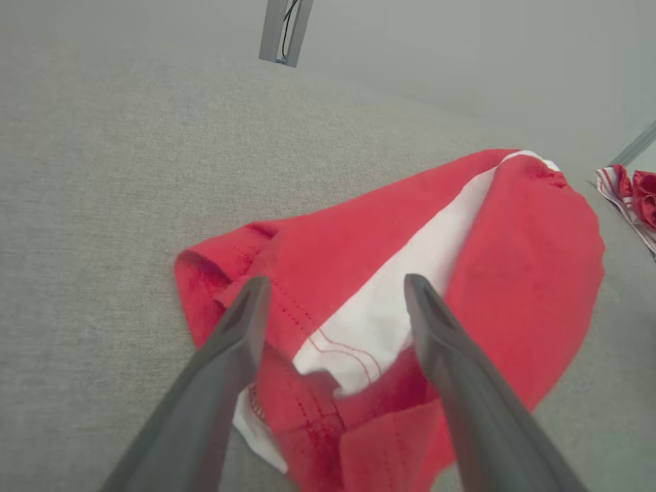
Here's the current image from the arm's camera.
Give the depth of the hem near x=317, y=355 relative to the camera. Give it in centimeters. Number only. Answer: 11.3
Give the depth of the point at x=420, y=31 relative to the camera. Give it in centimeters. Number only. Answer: 62.3
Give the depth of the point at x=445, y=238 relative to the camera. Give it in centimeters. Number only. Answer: 16.2
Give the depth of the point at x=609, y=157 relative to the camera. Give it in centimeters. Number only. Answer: 93.6
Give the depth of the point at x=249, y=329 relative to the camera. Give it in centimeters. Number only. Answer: 8.5
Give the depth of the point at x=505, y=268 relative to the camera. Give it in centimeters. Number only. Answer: 15.6
